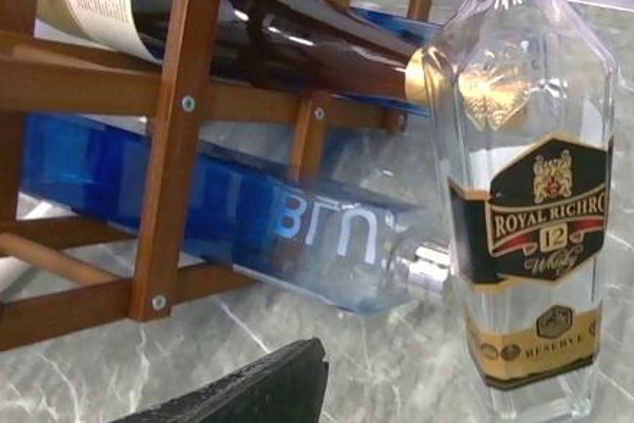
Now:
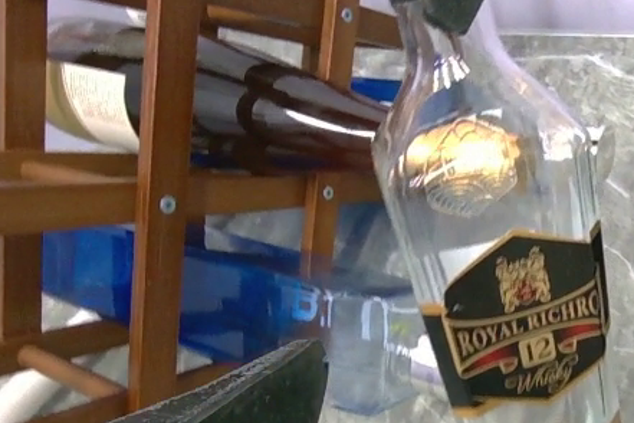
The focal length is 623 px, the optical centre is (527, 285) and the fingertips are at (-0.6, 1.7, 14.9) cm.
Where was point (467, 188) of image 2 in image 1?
[516, 97]
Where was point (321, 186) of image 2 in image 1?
[314, 106]
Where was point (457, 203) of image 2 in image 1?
[507, 109]
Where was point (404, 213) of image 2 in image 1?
[461, 114]
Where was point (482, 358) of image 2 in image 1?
[510, 240]
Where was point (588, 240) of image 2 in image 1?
[606, 149]
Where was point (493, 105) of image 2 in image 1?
[543, 30]
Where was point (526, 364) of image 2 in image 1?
[543, 249]
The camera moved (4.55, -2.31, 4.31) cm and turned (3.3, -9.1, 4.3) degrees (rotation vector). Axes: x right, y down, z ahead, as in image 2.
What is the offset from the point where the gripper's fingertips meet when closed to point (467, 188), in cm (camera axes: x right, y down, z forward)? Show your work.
Match in image 1: (516, 97)
Lens distortion: small
Without the rotation = (516, 97) rotated by (-3.3, 9.1, -4.3) degrees = (602, 132)
Parallax in x = 602 - 467 = 135 px
Pixels from centre = 602 - 527 = 75 px
Depth = (focal length × move right - pixels from centre × move ahead) / parallax = (623 × 4.55 - 75 × 4.31) / 135 = (2834.65 - 323.25) / 135 = 2511.4 / 135 = 18.6 cm
Right of the camera = (x - centre x) × depth / focal length = (467 - 527) × 18.6 / 623 = -1.8 cm
Down from the camera = (y - centre y) × depth / focal length = (188 - 285) × 18.6 / 623 = -2.9 cm
From the fingertips = (right, down, depth) - fingertips = (-1.8, -2.9, 18.6) - (-0.6, 1.7, 14.9) = (-1.2, -4.6, 3.7) cm
Would the fingertips close on that exact spot? no
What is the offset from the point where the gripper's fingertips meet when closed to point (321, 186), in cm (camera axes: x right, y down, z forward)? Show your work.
Match in image 1: (314, 106)
Lens distortion: small
Without the rotation = (314, 106) rotated by (-3.3, 9.1, -4.3) degrees = (411, 163)
Parallax in x = 411 - 321 = 90 px
Pixels from centre = 411 - 527 = -116 px
Depth = (focal length × move right - pixels from centre × move ahead) / parallax = (623 × 4.55 - (-116) × 4.31) / 90 = (2834.65 - (-499.96)) / 90 = 3334.61 / 90 = 37.1 cm
Right of the camera = (x - centre x) × depth / focal length = (321 - 527) × 37.1 / 623 = -12.3 cm
Down from the camera = (y - centre y) × depth / focal length = (186 - 285) × 37.1 / 623 = -5.9 cm
From the fingertips = (right, down, depth) - fingertips = (-12.3, -5.9, 37.1) - (-0.6, 1.7, 14.9) = (-11.7, -7.6, 22.2) cm
Would the fingertips close on that exact spot? no
